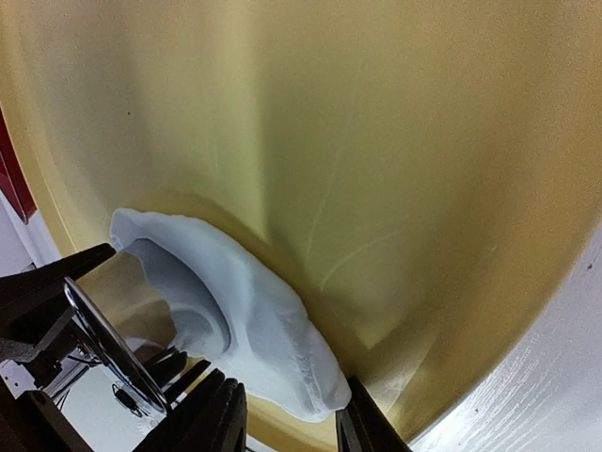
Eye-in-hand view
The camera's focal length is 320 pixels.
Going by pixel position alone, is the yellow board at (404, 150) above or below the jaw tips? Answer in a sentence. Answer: In the picture, the yellow board at (404, 150) is above the jaw tips.
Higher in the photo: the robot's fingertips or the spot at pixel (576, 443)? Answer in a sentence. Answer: The robot's fingertips are higher in the photo.
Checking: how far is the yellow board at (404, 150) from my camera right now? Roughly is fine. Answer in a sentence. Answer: In this image, the depth of the yellow board is roughly 5 cm.
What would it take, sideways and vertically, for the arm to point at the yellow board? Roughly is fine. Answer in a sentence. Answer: Aiming the tool tip at the yellow board without moving forward requires 2 cm right and 8 cm up.
